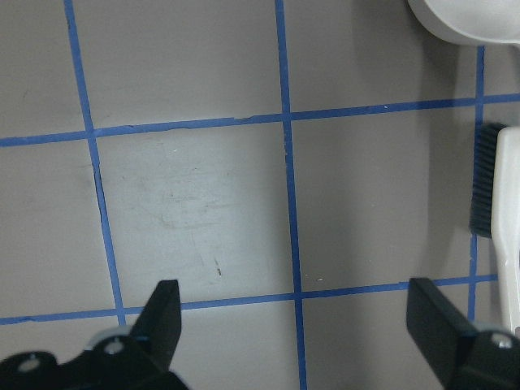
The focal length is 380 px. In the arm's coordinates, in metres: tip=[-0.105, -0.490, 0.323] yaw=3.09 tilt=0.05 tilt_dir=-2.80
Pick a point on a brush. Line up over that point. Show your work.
Brush: pixel (496, 199)
Where the gripper would land: (268, 177)
Error right in the picture ≈ 0.264 m
Error up in the picture ≈ -0.025 m
Picture right, in the arm's axes = (cos(yaw), sin(yaw)) = (cos(3.09), sin(3.09)) = (-0.999, 0.052)
Picture up, in the arm's axes = (-sin(yaw), cos(yaw)) = (-0.052, -0.999)
Move = error right * picture right + error up * picture up = 0.264 * (-0.999, 0.052) + (-0.025) * (-0.052, -0.999) = (-0.262, 0.039) m
Target = tip + move = (-0.105, -0.490) + (-0.262, 0.039) = (-0.367, -0.451) m
Distance to move = sqrt((-0.262)^2 + 0.039^2) = 0.265 m
Lined up before moving (within 0.02 m)? 0.265 >= 0.02, so no
